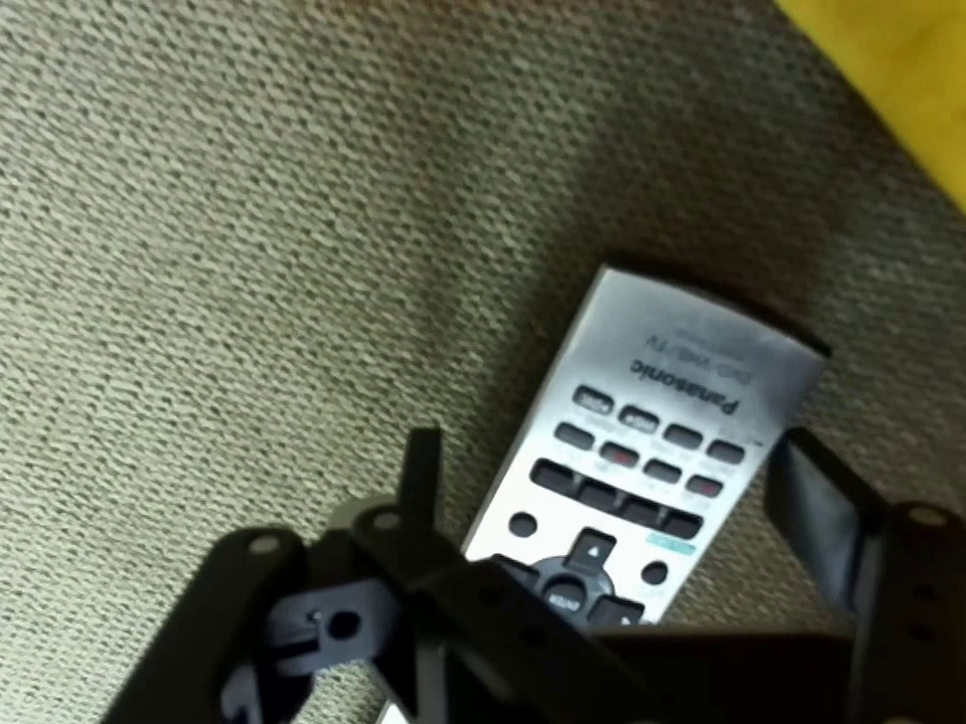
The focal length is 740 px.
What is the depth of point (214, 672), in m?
0.087
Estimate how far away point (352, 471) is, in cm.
18.0
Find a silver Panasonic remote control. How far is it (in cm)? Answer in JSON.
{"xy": [680, 380], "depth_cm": 15.1}
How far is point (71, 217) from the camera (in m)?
0.160
